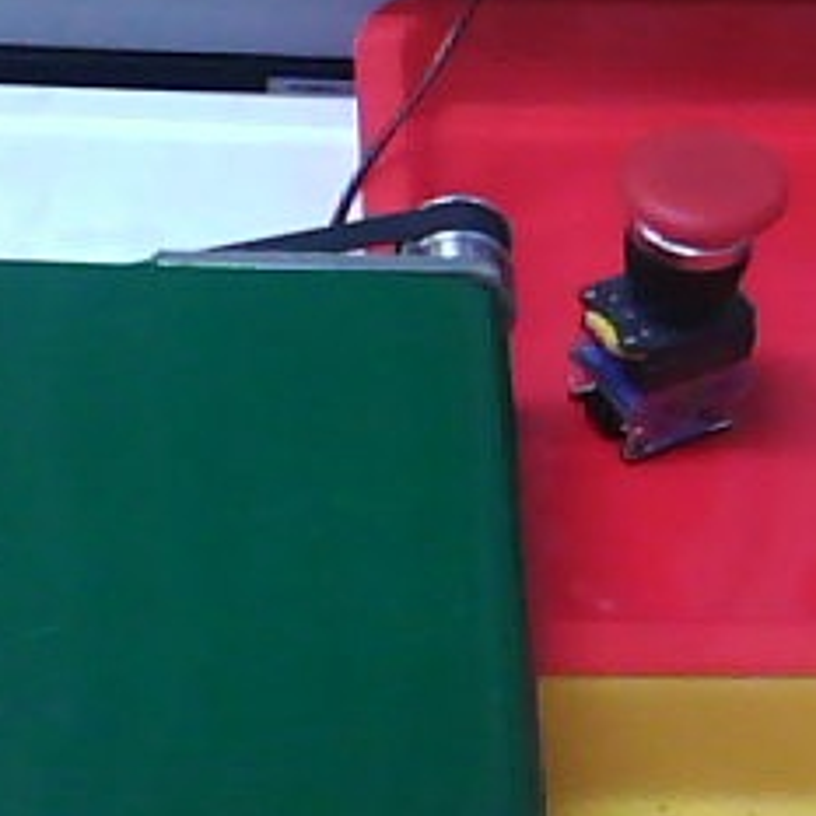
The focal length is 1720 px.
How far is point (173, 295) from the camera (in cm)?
36.8
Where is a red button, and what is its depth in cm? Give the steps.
Location: (705, 187)
Edges: (625, 190), (786, 190)
Size in pixels = 786 − 625 = 161 px
Physical size ≈ 3.5 cm
Distance = focal length × physical size ÷ size in pixels = 1720 × 3.5 ÷ 161 = 37.4 cm
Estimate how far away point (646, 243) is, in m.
0.386
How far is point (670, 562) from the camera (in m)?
0.411
